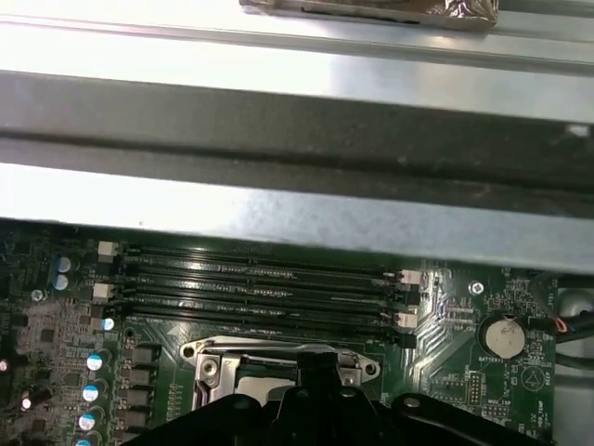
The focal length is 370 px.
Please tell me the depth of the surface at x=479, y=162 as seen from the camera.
2 in
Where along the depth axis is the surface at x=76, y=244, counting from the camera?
8 in
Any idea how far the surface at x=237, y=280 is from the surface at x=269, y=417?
4 in
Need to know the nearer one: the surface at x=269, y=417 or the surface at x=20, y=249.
the surface at x=269, y=417
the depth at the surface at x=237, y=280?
8 in
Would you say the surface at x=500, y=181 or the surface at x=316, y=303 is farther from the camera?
the surface at x=316, y=303
